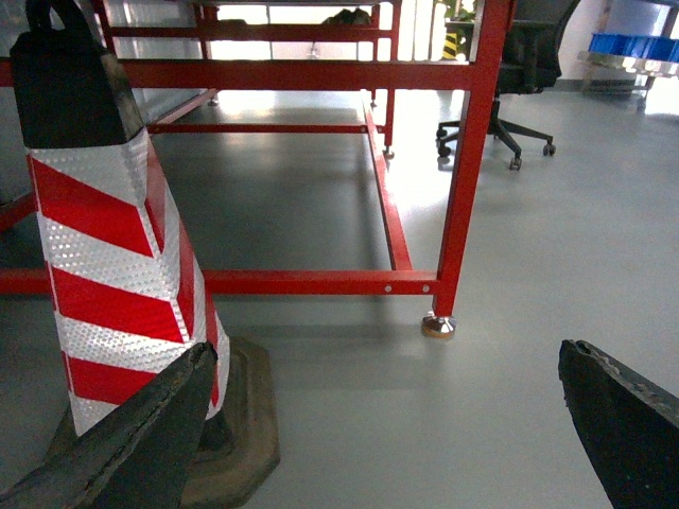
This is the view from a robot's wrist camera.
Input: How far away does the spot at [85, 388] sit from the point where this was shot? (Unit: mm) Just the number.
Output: 581
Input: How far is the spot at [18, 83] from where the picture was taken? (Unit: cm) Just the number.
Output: 43.4
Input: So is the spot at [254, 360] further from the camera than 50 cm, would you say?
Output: Yes.
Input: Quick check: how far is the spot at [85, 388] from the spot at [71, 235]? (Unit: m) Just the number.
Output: 0.223
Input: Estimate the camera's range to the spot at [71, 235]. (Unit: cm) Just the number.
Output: 50.0
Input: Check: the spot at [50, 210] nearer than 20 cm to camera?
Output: No.
